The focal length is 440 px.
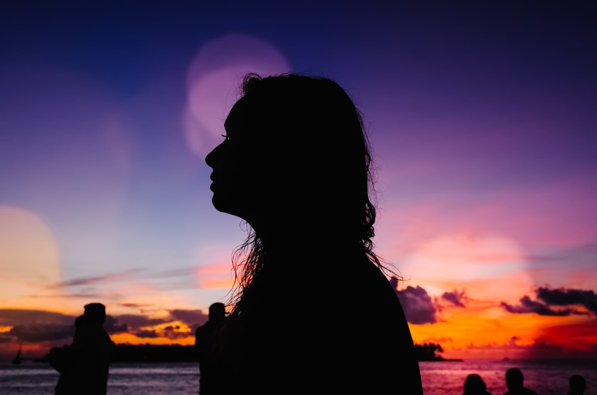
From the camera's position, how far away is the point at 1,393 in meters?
55.9

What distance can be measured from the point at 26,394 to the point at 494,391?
70.2 m

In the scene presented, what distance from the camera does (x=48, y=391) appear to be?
5825 cm

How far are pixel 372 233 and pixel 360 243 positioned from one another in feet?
0.54

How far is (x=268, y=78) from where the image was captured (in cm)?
140

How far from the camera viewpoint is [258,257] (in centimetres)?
156

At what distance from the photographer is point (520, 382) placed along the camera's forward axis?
838 cm

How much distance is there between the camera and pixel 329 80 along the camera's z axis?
1396 millimetres

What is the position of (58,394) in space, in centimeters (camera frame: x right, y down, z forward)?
(-367, 302, 666)

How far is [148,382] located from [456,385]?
178 ft

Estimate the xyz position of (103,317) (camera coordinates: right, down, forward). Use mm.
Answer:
(-3182, 1954, 7117)

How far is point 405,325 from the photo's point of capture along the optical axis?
1045 millimetres

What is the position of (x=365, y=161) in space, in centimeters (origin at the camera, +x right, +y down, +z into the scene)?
(21, -11, 140)

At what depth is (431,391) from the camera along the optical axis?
60969 millimetres

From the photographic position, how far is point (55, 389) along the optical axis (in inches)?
271
